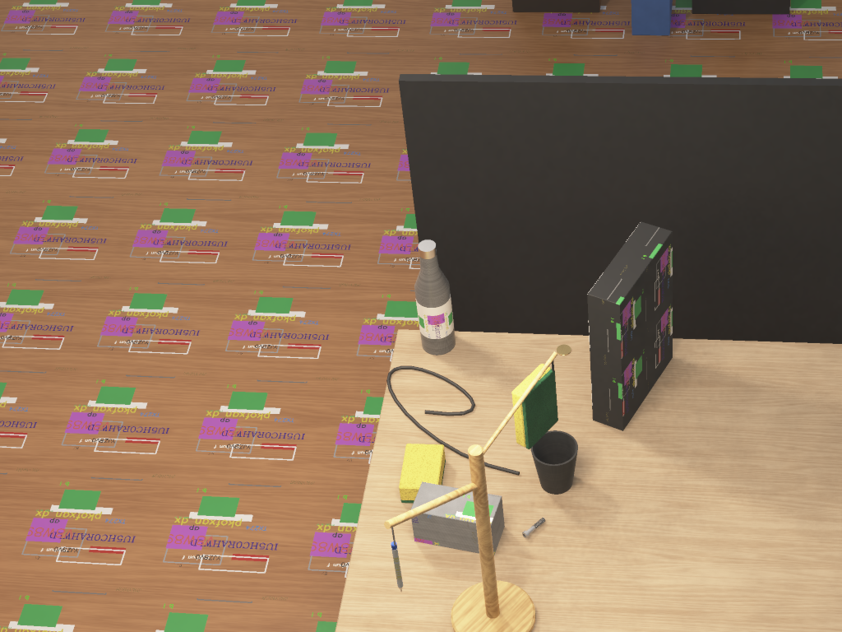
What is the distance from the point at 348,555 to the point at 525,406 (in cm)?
132.5

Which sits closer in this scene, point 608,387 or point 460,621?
point 460,621

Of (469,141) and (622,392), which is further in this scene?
(469,141)

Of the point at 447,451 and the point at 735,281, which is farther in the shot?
the point at 735,281

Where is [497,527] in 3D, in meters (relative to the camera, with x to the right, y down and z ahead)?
(0.121, 0.333, 2.990)

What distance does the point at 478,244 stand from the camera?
3617 millimetres

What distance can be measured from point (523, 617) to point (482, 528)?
21.9 cm

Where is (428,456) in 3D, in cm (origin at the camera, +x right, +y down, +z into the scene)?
(1.3, 22.9, 310.6)

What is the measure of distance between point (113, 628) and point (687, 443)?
1353mm

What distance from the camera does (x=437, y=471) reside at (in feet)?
10.11

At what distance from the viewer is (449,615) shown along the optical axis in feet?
9.58

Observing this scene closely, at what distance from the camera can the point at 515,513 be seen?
3054 mm

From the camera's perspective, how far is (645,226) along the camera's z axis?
3.08 metres

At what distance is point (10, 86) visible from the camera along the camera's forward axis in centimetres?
522.2

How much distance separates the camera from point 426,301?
10.623 ft

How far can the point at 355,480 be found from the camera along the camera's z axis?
4.08m

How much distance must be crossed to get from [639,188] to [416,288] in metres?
0.50
